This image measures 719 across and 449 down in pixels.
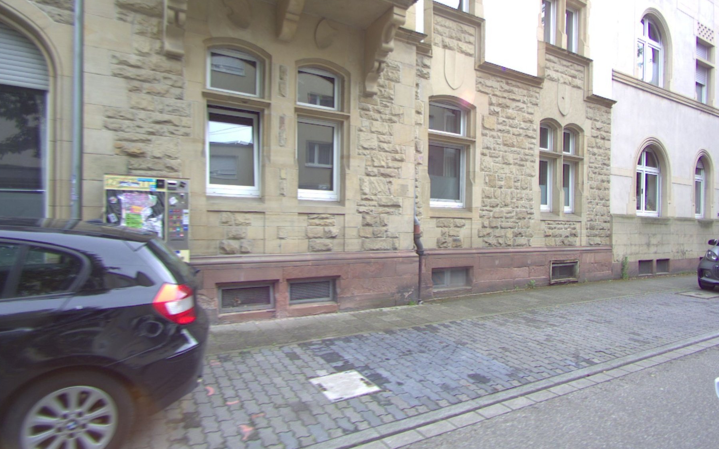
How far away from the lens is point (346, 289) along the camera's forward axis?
6225 millimetres

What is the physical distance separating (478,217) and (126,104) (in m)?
6.41

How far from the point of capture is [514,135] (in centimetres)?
867

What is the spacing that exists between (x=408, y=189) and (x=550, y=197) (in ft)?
15.0

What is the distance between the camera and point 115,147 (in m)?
4.66

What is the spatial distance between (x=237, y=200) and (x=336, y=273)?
184 cm

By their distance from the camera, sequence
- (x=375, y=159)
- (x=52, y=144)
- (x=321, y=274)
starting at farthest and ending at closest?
(x=375, y=159) → (x=321, y=274) → (x=52, y=144)

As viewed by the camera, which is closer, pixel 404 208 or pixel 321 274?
pixel 321 274

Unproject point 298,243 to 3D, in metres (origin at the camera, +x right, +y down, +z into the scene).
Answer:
(-0.92, 0.28, 5.89)

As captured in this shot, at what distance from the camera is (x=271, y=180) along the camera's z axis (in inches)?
223

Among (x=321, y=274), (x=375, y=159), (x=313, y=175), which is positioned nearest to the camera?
(x=321, y=274)

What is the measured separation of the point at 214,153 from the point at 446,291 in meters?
6.85

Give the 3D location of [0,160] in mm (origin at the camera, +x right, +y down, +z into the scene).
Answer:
(-7816, -1328, 8426)

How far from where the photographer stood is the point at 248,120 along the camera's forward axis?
235 inches

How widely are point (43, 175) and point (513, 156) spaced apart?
822cm

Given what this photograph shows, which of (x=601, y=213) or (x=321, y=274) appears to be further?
(x=601, y=213)

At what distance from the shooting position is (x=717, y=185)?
1417 centimetres

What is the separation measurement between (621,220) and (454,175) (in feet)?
18.8

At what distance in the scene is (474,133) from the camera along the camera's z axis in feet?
26.5

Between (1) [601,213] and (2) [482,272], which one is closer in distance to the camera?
(2) [482,272]

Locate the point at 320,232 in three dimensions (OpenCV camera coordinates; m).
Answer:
(-0.61, 0.12, 6.07)

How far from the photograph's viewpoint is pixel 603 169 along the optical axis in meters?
10.4

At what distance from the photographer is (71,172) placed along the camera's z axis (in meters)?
4.60
